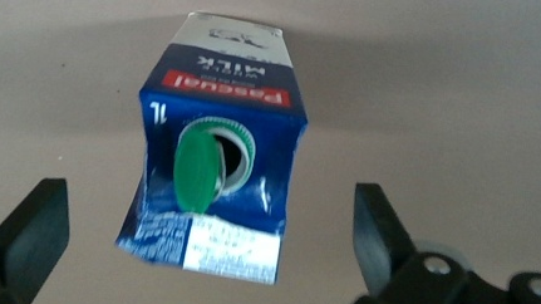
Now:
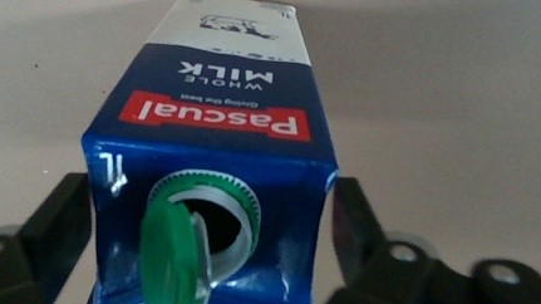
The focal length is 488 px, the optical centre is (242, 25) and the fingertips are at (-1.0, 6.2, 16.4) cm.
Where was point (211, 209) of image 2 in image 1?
[225, 141]
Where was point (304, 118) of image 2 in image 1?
[287, 95]
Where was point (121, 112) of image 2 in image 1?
[162, 80]
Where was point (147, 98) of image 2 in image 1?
[179, 74]
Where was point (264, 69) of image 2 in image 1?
[258, 66]
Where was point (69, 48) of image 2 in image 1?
[93, 52]
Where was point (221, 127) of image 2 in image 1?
[230, 95]
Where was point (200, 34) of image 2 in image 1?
[210, 41]
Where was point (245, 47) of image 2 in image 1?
[244, 51]
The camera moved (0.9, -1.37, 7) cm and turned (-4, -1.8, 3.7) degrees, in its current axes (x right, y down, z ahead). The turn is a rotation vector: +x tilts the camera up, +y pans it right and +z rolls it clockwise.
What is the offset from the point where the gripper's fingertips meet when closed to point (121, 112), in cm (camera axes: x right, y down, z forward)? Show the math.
Match in image 1: (162, 80)
Lens distortion: small
Corrected for the turn = (162, 80) rotated by (4, 1.8, -3.7) degrees = (181, 50)
Shift in y = 50 - 112 = -62 px
Pixels from centre = 50 - 25 = 25 px
Depth = (focal length · move down - pixels from centre · move ahead) / shift = (488 · (-1.37) - 25 · 7) / (-62) = (-668.56 - 175) / (-62) = -843.56 / (-62) = 13.6 cm
Right of the camera = (x - centre x) · depth / focal length = (121 - 242) · 13.6 / 488 = -3.4 cm
Down from the camera = (y - centre y) · depth / focal length = (112 - 25) · 13.6 / 488 = 2.4 cm
From the fingertips = (right, down, depth) - fingertips = (-3.4, 2.4, 13.6) - (-1.0, 6.2, 16.4) = (-2.4, -3.8, -2.8) cm
Would closing now pinch that exact spot? no
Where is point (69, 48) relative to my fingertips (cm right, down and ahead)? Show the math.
Match in image 1: (93, 52)
Lens distortion: small
Corrected for the turn = (93, 52) rotated by (4, 1.8, -3.7) degrees = (111, 27)
Shift in x = 111 - 69 = 42 px
Pixels from centre = 111 - 242 = -131 px
Depth = (focal length · move right - pixels from centre · move ahead) / shift = (488 · 0.9 - (-131) · 7) / 42 = (439.2 - (-917)) / 42 = 1356.2 / 42 = 32.3 cm
Right of the camera = (x - centre x) · depth / focal length = (69 - 242) · 32.3 / 488 = -11.5 cm
Down from the camera = (y - centre y) · depth / focal length = (48 - 25) · 32.3 / 488 = 1.5 cm
From the fingertips = (right, down, depth) - fingertips = (-11.5, 1.5, 32.3) - (-1.0, 6.2, 16.4) = (-10.5, -4.7, 15.9) cm
Would closing now pinch that exact spot? no
